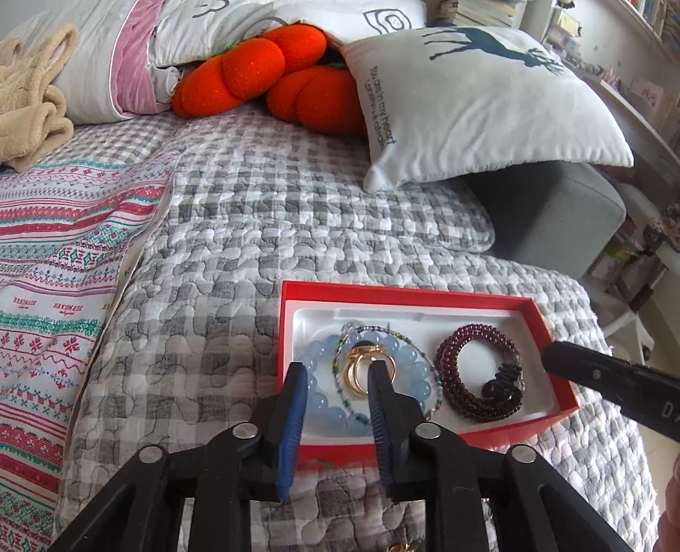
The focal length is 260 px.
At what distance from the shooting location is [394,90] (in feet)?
1.166

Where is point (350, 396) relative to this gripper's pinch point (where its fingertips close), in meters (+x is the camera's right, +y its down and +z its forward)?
(0.005, 0.022, 0.023)

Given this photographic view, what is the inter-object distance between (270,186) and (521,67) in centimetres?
39.1

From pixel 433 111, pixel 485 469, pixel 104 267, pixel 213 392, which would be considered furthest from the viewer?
pixel 433 111

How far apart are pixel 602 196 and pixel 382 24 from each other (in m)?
0.597

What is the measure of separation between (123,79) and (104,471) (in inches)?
28.34

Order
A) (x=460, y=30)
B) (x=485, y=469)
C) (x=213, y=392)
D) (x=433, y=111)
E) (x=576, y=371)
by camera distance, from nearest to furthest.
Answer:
(x=485, y=469)
(x=576, y=371)
(x=213, y=392)
(x=433, y=111)
(x=460, y=30)

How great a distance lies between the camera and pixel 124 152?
1.446ft

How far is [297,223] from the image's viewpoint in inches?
12.42

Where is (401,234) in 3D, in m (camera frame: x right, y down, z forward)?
(0.072, -0.061, 0.367)

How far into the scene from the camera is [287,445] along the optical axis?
7.5 centimetres

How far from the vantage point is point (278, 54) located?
1.527 ft

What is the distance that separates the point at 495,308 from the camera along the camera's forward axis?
20.7cm

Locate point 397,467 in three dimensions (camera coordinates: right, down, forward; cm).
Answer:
(1.4, 4.4, 6.6)

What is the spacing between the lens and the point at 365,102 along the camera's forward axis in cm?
40.3

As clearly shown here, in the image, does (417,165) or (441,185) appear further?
(441,185)

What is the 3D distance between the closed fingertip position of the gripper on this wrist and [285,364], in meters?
0.037

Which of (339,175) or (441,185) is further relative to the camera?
(441,185)

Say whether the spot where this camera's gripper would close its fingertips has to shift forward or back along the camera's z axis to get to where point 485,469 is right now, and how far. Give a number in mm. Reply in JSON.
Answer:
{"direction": "back", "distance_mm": 68}

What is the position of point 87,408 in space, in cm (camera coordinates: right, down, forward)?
(-17.4, 8.4, 14.9)

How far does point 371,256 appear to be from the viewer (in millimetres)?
292

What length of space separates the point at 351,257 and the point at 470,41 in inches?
15.86

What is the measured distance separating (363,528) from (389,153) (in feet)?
1.246

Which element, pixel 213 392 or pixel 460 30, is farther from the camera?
pixel 460 30

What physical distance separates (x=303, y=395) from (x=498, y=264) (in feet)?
1.025

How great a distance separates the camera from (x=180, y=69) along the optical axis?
53.7 cm

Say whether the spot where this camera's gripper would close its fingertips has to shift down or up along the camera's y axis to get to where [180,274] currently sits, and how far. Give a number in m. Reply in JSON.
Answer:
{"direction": "up", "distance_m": 0.044}
